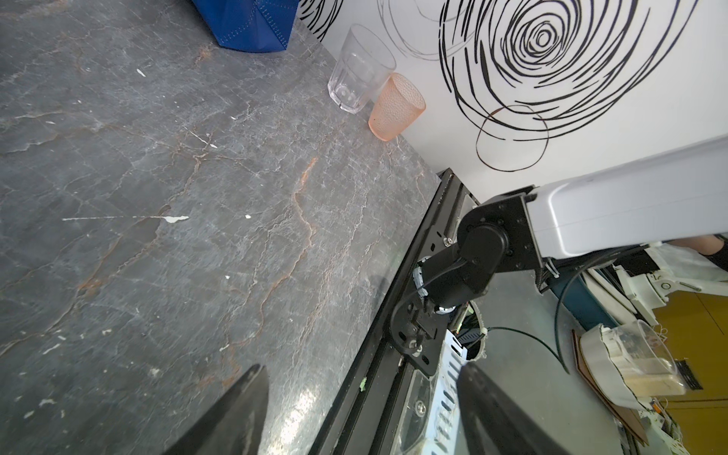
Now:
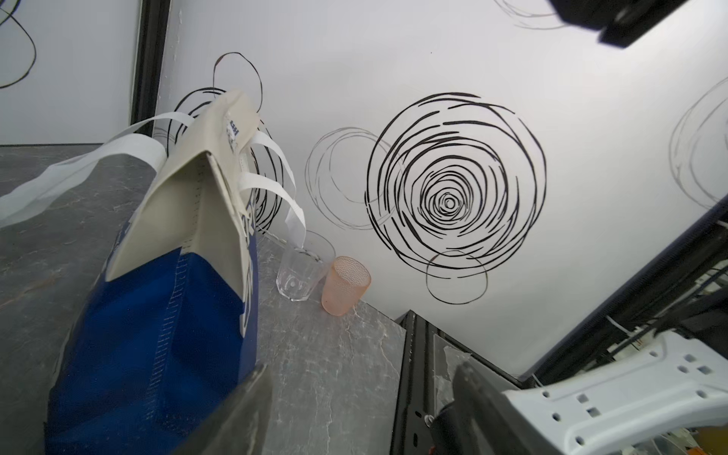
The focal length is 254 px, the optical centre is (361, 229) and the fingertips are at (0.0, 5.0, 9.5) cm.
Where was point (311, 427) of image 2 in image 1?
[349, 202]
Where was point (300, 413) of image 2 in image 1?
[340, 189]
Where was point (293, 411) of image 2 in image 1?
[335, 185]
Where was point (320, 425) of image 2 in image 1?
[355, 204]
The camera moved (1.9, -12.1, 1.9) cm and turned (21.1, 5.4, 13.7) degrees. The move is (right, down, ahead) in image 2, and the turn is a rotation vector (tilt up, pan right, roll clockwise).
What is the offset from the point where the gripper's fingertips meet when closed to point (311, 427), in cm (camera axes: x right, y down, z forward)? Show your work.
Match in image 1: (349, 202)
Lens distortion: small, but non-square pixels can throw off triangulation
Estimated depth ≈ 29.4 cm
Right of the camera ≈ -5.8 cm
Down from the camera ≈ 21.5 cm
From the fingertips = (right, down, depth) - fingertips = (-5.8, 21.5, 29.4) - (0.0, 5.0, 9.5) = (-5.8, 16.5, 19.9) cm
Between the fingers? no
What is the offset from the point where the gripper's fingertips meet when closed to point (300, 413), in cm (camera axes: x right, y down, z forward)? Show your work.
Match in image 1: (340, 189)
Lens distortion: small, but non-square pixels can throw off triangulation
Estimated depth ≈ 30.0 cm
Right of the camera ≈ -7.2 cm
Down from the camera ≈ 20.3 cm
From the fingertips = (right, down, depth) - fingertips = (-7.2, 20.3, 30.0) - (0.0, 5.0, 9.5) = (-7.2, 15.3, 20.5) cm
Between the fingers? no
